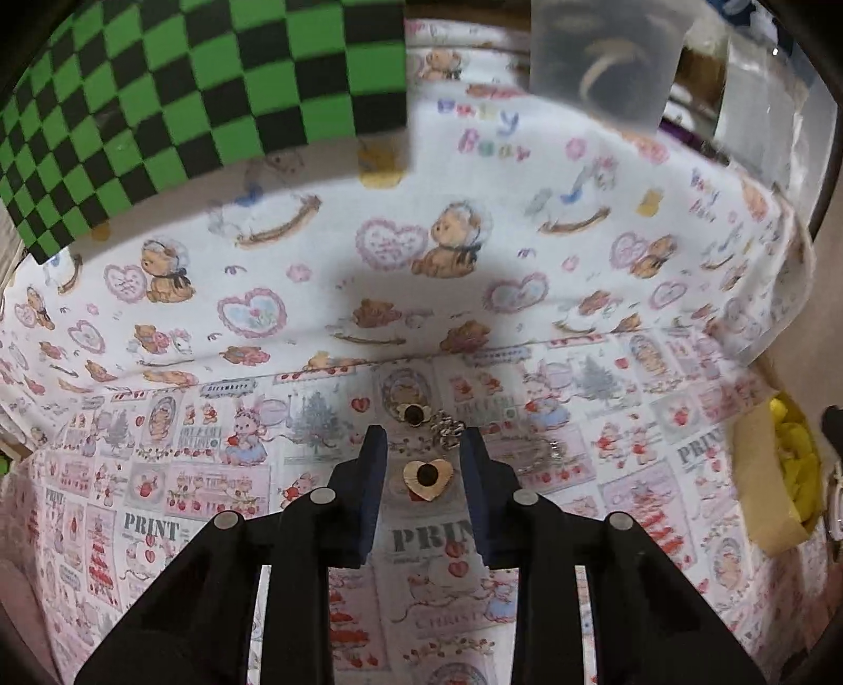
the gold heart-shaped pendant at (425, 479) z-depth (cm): 15
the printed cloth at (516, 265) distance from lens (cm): 15
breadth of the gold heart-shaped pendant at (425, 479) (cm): 2
